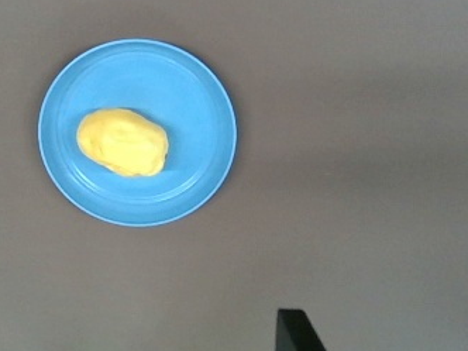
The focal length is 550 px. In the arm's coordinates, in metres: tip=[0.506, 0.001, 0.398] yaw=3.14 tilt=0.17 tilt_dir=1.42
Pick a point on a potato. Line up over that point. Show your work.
Potato: pixel (123, 141)
Spot straight below the gripper: (151, 70)
Error right in the image ≈ -0.027 m
Error up in the image ≈ -0.061 m
Image right, in the arm's axes = (cos(yaw), sin(yaw)) = (cos(3.14), sin(3.14)) = (-1.000, 0.002)
Image up, in the arm's axes = (-sin(yaw), cos(yaw)) = (-0.002, -1.000)
Move = error right * image right + error up * image up = -0.027 * (-1.000, 0.002) + (-0.061) * (-0.002, -1.000) = (0.027, 0.061) m
New position = tip + move = (0.506, 0.001) + (0.027, 0.061) = (0.533, 0.062) m
Distance to move = sqrt(0.027^2 + 0.061^2) = 0.067 m
Lined up already (within 0.02 m)? 0.067 >= 0.02, so no
